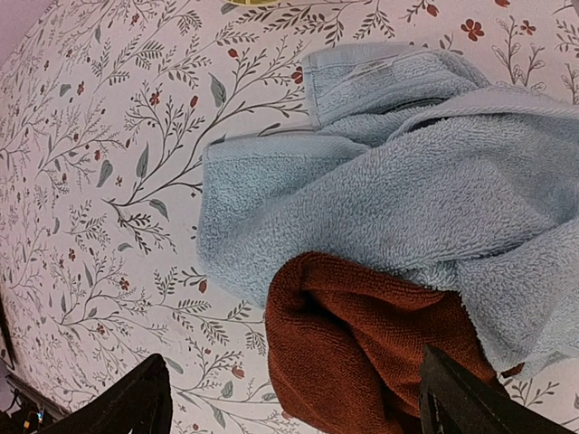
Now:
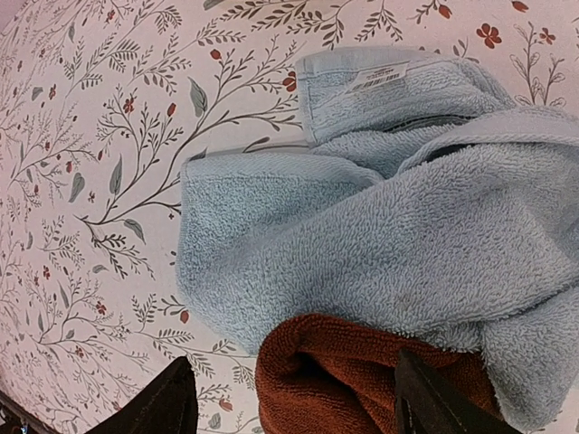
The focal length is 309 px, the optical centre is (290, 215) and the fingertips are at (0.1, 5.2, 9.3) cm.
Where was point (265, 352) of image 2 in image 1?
[274, 286]
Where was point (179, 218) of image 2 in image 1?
[200, 196]
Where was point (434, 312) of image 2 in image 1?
[413, 249]
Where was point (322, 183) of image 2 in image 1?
[325, 159]
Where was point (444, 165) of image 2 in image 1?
[421, 134]
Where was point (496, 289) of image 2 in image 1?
[466, 232]
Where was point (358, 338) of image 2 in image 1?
[351, 272]
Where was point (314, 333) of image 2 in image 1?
[315, 268]
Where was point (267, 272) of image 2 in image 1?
[276, 228]
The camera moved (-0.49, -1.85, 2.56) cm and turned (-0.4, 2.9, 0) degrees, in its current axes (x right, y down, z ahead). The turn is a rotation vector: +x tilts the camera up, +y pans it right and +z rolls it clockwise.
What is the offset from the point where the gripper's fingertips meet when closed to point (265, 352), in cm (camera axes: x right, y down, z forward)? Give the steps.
Same point in image 1: (274, 286)
Lens distortion: too large to triangulate
Depth by eye ≈ 10.3 cm
Right of the camera ≈ -0.9 cm
Down from the camera ≈ 4.9 cm
From the fingertips = (right, down, depth) - fingertips = (-0.9, 4.9, 10.3) - (0.1, 5.2, 9.3) = (-1.0, -0.3, 1.0) cm
Would the fingertips close on that exact spot? maybe
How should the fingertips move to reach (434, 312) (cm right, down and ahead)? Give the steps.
Same point in image 1: (413, 249)
Lens distortion: too large to triangulate
Depth by eye ≈ 9.2 cm
Right of the camera ≈ 4.8 cm
Down from the camera ≈ 3.2 cm
From the fingertips = (right, down, depth) - fingertips = (4.8, 3.2, 9.2) - (0.1, 5.2, 9.3) = (4.7, -2.0, -0.1) cm
Would the fingertips close on that exact spot? maybe
